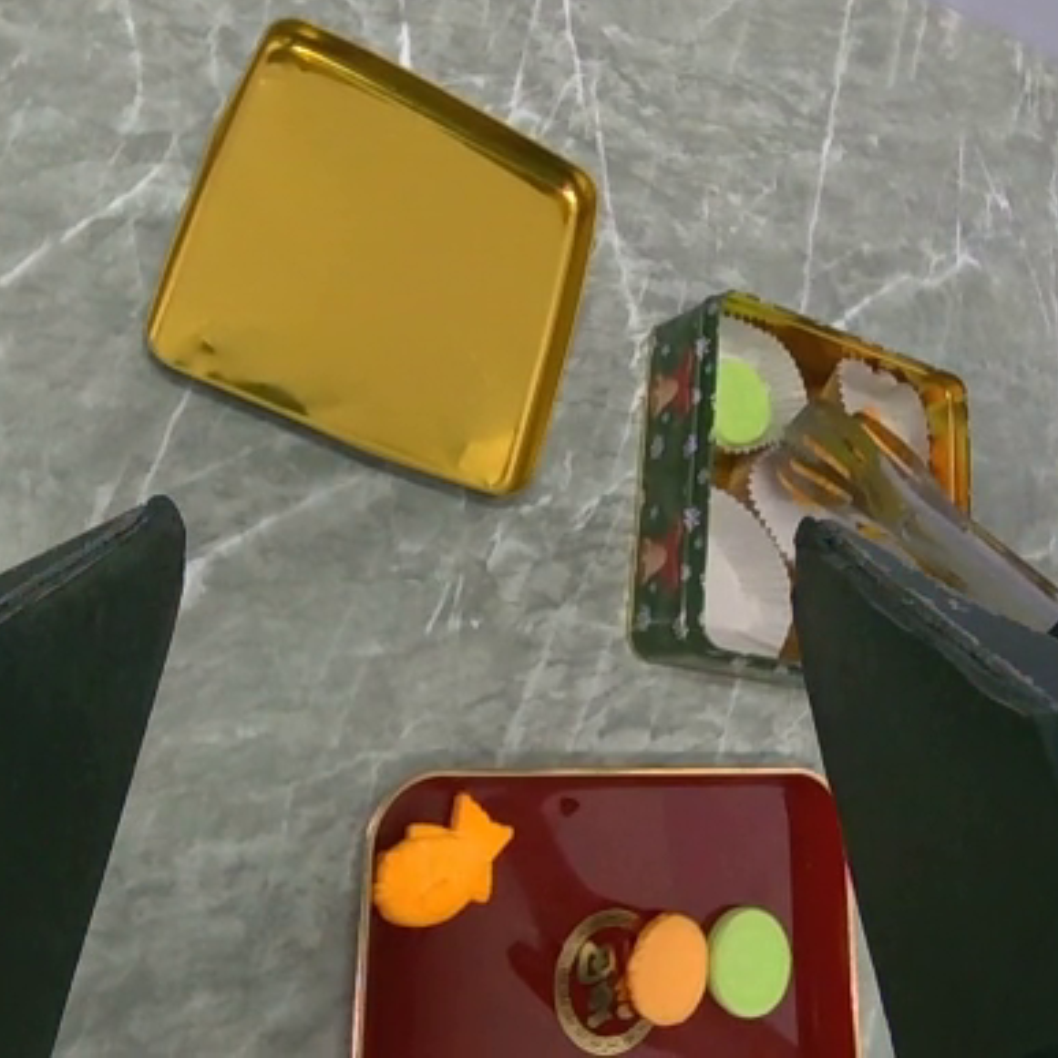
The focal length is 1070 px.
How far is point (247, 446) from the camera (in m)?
0.428
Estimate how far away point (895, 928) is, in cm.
10.7
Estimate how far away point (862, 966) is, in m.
0.510
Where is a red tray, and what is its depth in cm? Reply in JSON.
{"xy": [613, 851], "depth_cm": 45.8}
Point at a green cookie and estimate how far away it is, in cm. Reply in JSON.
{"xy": [753, 950], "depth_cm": 47.1}
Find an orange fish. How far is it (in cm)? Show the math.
Pixel: (436, 873)
Edge pixels: (394, 923), (490, 817)
Apparent size = sqrt((490 - 394)**2 + (923 - 817)**2) = 143 px
Actual size ~ 5.4 cm
Distance from the camera = focal length * actual size / apparent size = 1070 * 5.4 / 143 = 40.4 cm
